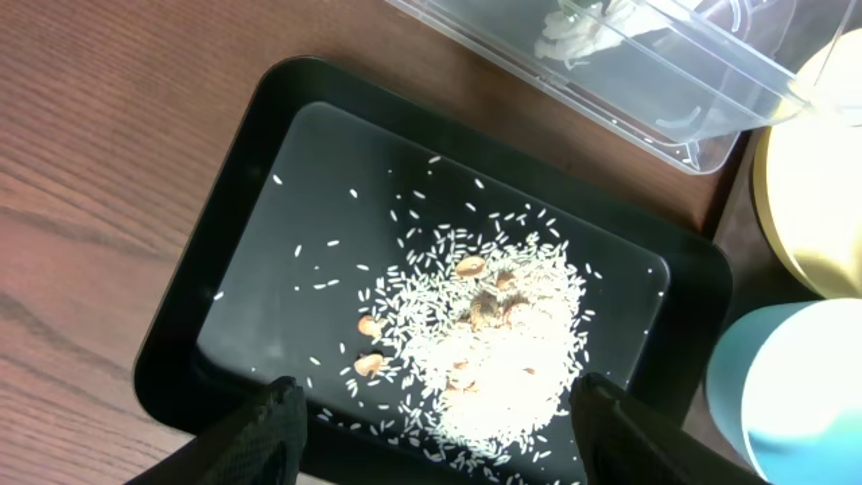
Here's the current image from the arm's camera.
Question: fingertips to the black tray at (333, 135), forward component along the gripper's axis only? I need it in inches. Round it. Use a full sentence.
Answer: Ignoring sideways offset, the black tray at (333, 135) is ahead of the fingertips along the gripper's axis by 7 in.

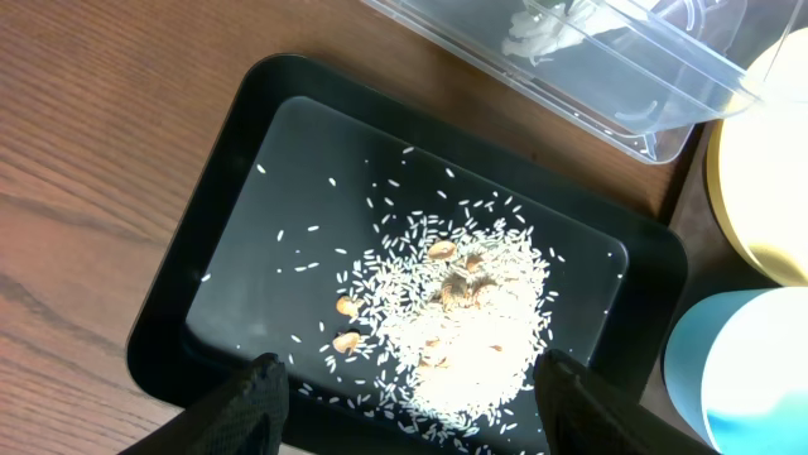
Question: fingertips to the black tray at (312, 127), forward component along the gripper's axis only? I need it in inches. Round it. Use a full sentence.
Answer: Ignoring sideways offset, the black tray at (312, 127) is ahead of the fingertips along the gripper's axis by 7 in.

